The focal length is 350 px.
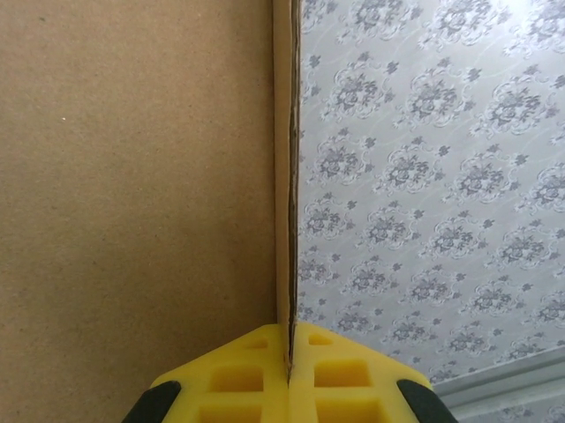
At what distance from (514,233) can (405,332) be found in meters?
0.22

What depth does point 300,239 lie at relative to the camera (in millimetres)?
498

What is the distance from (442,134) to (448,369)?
0.39 m

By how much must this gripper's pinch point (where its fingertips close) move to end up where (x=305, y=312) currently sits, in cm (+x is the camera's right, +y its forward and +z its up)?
(3.5, 46.3, -12.7)

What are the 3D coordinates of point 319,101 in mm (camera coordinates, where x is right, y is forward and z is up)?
(42, 413, 132)

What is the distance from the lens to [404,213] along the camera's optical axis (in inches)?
17.85

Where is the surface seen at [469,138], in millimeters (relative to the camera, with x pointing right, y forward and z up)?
(216, 399, 85)

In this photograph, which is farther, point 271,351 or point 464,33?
point 464,33

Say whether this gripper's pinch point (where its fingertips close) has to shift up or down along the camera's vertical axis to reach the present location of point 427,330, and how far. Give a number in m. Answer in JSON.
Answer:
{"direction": "down", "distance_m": 0.147}

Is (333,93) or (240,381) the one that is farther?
(333,93)

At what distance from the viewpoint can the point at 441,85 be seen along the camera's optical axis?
1.251 ft

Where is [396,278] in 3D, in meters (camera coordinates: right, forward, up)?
(0.164, 0.498, -0.097)

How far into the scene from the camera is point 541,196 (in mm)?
412

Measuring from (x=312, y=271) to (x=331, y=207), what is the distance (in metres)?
0.11

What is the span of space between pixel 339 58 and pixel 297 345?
377 millimetres

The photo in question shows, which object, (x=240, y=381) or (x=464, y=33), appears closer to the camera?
(x=240, y=381)

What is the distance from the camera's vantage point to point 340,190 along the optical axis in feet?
1.50

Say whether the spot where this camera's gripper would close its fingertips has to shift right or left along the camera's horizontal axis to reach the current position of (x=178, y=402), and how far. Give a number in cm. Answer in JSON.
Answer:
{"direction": "left", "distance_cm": 1.9}

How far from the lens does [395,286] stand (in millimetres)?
505

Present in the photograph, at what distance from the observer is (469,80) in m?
0.37

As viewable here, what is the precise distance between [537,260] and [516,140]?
0.558 ft

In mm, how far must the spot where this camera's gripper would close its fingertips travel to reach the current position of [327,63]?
367

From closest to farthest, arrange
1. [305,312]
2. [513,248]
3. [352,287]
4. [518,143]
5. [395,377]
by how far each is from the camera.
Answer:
[395,377] < [518,143] < [513,248] < [352,287] < [305,312]

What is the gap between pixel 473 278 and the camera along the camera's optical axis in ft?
1.56

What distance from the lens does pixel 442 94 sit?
0.39 metres

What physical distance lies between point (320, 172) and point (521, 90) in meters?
0.24

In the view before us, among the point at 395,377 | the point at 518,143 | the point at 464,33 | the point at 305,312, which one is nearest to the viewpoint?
the point at 395,377
